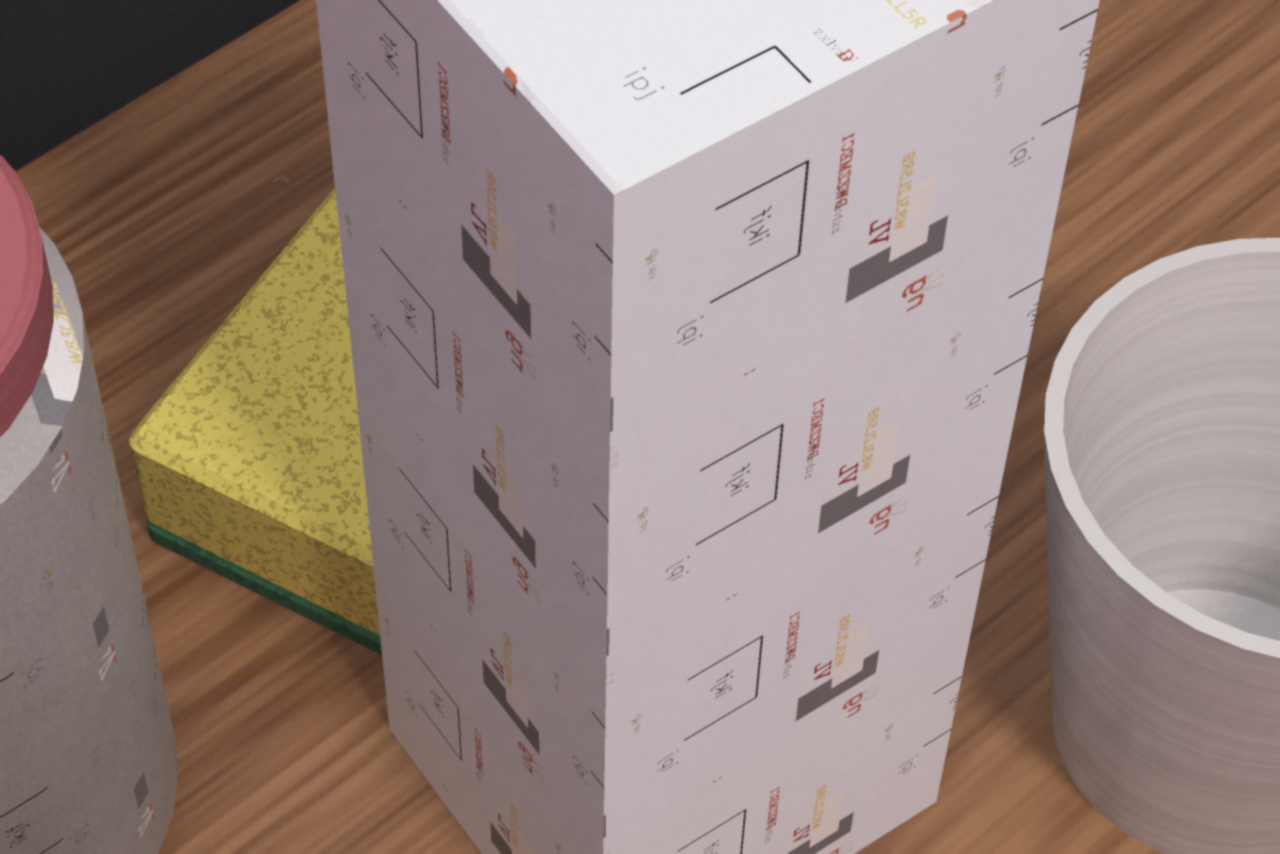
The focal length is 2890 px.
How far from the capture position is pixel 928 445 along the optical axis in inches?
16.50

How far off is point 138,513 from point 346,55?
0.200 metres

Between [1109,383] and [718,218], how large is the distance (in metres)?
0.168

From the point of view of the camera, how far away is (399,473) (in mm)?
449

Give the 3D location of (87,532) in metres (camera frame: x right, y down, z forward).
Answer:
(-0.083, 0.016, 0.431)

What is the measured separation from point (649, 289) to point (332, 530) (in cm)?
18.6

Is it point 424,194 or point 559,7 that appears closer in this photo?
point 559,7

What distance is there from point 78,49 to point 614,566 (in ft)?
2.129

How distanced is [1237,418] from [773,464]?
0.494 feet

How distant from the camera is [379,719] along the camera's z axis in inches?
20.96

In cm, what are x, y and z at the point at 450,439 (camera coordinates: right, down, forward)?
(-2.7, 0.2, 41.9)

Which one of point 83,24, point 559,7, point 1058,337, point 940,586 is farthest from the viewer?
point 83,24

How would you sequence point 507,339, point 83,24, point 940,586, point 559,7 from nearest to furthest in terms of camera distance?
point 559,7, point 507,339, point 940,586, point 83,24

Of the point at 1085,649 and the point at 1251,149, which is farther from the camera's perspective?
the point at 1251,149

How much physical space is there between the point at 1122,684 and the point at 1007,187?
0.125 m

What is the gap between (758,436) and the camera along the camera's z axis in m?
0.386

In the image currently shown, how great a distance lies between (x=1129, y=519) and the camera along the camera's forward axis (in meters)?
0.526

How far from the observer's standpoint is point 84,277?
594mm

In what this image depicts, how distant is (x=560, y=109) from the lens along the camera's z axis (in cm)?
33.2

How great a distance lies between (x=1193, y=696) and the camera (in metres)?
0.462

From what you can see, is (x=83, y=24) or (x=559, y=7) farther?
(x=83, y=24)

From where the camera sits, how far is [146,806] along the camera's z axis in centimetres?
49.5

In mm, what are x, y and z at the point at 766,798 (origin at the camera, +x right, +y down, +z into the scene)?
(21, 61, 475)
